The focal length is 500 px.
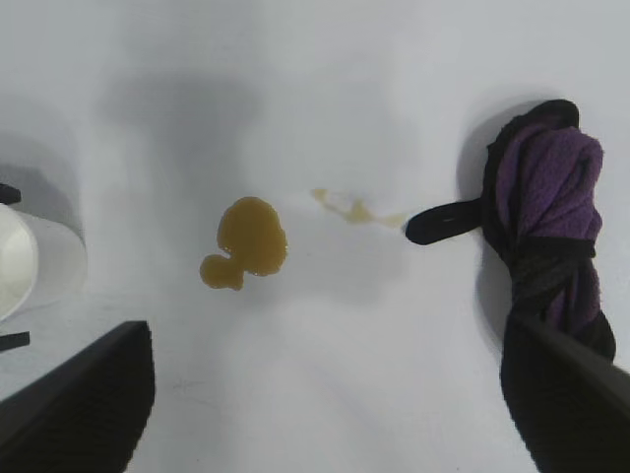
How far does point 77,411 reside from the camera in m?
0.088

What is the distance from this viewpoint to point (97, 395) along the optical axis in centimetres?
9.6
